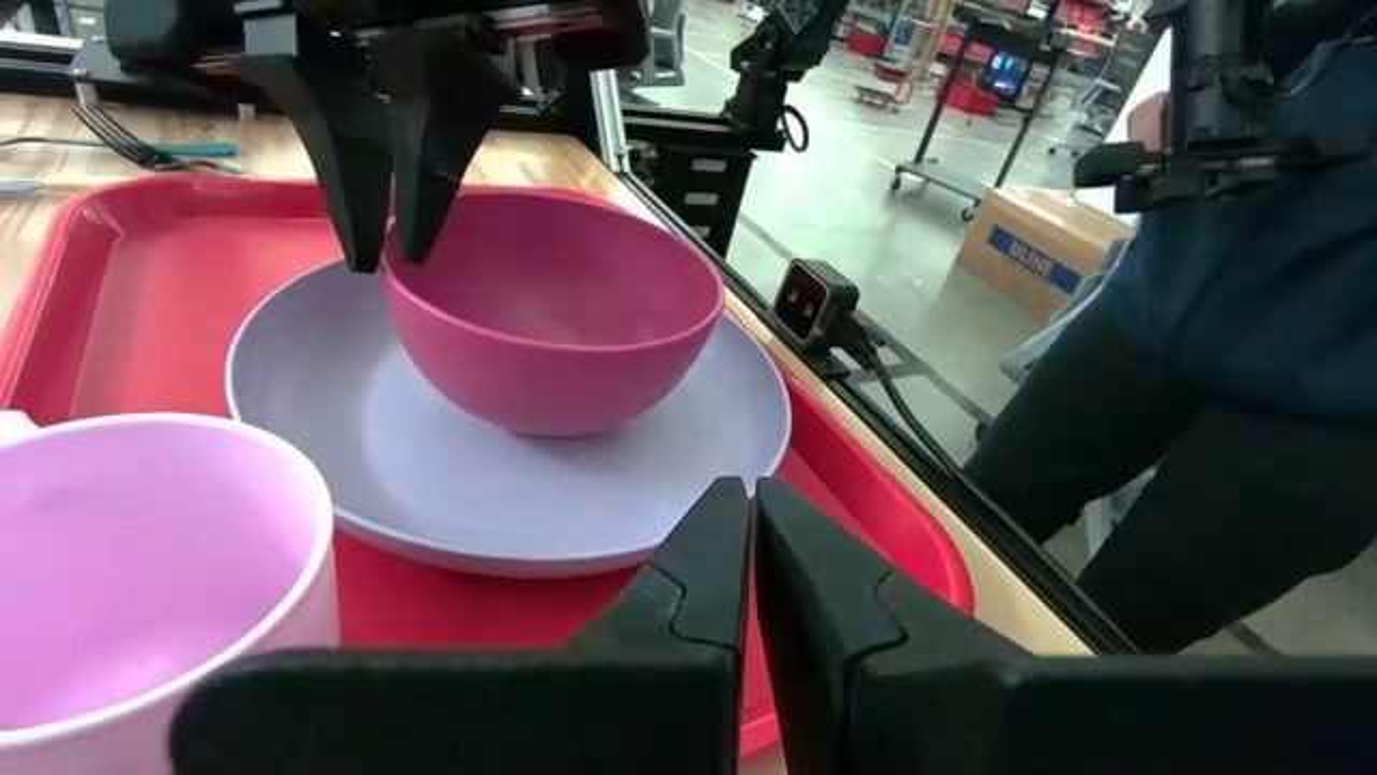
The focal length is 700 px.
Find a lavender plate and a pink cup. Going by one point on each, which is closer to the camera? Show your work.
Lavender plate: pixel (489, 502), depth ≈ 29.4 cm
Pink cup: pixel (168, 519), depth ≈ 18.8 cm
Comparison: 18.8 < 29.4
Closer: pink cup
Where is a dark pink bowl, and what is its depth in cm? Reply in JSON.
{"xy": [556, 311], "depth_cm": 38.1}
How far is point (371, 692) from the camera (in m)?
0.04
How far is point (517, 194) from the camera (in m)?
0.36
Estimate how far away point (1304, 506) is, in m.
0.57
